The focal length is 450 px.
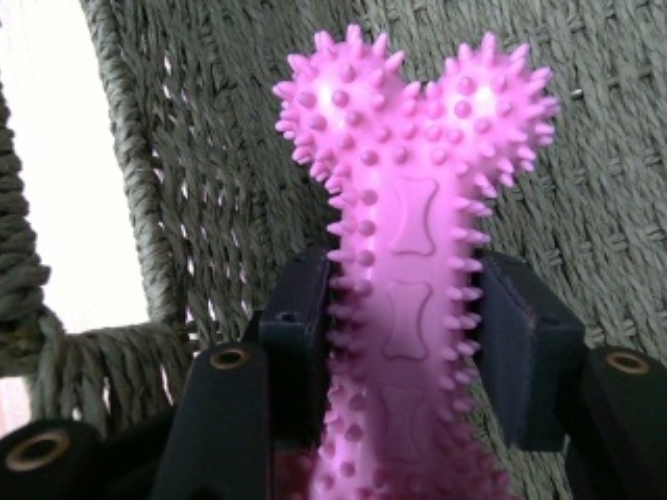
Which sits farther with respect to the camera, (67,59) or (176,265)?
(67,59)

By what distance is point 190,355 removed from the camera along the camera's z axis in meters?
0.092

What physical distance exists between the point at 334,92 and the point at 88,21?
70 mm

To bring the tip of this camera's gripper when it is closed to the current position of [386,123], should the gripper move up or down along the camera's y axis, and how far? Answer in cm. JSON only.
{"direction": "up", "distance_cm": 2.8}

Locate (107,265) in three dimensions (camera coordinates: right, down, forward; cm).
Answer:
(-9.5, 0.7, 19.4)

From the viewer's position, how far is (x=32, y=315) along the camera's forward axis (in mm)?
68

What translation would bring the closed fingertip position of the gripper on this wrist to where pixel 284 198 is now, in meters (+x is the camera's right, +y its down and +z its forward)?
(-0.032, -0.025, 0.057)

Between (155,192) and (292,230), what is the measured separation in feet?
0.214

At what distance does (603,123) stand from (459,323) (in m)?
0.107

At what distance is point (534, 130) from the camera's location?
3.05 inches

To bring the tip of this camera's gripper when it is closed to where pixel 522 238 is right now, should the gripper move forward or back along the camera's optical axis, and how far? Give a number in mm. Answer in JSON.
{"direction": "forward", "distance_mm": 36}

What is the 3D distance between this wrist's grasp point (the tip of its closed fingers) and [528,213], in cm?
6.4

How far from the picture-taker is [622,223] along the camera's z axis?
5.49 inches

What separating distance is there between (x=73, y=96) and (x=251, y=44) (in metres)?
0.086

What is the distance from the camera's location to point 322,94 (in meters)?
0.081

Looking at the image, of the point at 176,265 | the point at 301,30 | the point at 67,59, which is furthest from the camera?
the point at 67,59

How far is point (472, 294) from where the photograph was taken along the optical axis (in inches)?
3.16

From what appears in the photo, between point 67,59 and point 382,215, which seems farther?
point 67,59

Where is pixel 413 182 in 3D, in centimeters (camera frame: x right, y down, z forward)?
(1.4, -1.2, 7.7)

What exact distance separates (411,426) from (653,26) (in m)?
0.148

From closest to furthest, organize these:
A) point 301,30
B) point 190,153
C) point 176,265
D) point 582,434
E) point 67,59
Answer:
point 582,434 < point 176,265 < point 190,153 < point 301,30 < point 67,59

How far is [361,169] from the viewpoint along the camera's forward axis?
80mm

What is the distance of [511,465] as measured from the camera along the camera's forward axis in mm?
143

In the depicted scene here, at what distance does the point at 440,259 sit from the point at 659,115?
11.3 cm

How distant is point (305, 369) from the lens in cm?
7.0

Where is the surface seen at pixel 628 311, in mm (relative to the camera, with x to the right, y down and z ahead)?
(94, 20, 139)

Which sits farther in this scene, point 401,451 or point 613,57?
point 613,57
